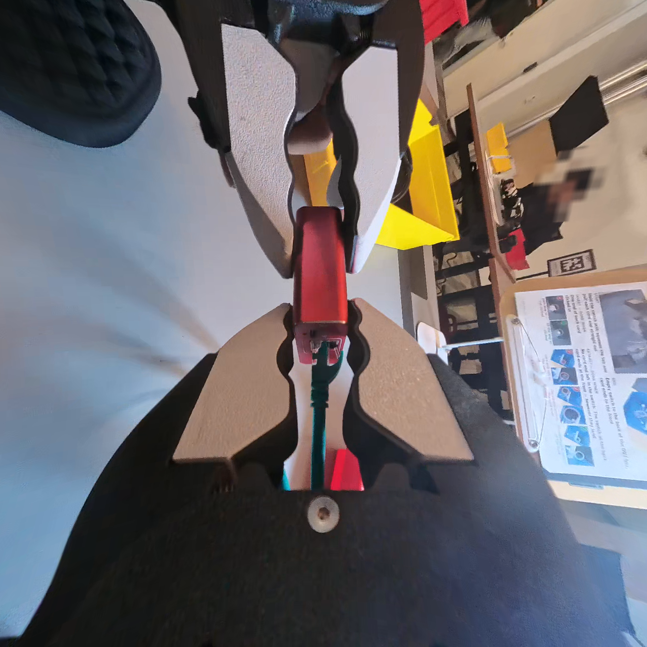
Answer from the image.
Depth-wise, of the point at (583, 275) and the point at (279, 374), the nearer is the point at (279, 374).
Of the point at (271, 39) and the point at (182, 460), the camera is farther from the point at (271, 39).
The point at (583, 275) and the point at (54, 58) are 65.0 cm apart.
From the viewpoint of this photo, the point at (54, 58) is 15.7 cm away.
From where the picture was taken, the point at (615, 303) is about 42.1 cm away.
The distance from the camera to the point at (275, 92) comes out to 10.5 cm.
